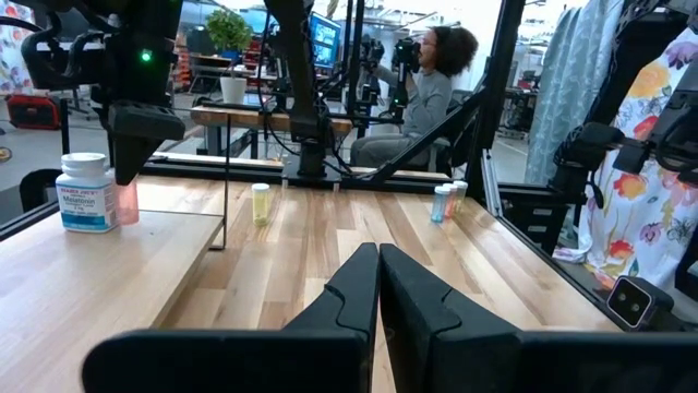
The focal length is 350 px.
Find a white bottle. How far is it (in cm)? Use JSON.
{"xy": [85, 181], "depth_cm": 37.8}
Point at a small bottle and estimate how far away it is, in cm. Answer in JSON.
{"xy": [260, 189], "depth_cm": 57.6}
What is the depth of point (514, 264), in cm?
52.6
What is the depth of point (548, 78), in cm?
282.0
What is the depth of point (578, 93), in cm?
252.5
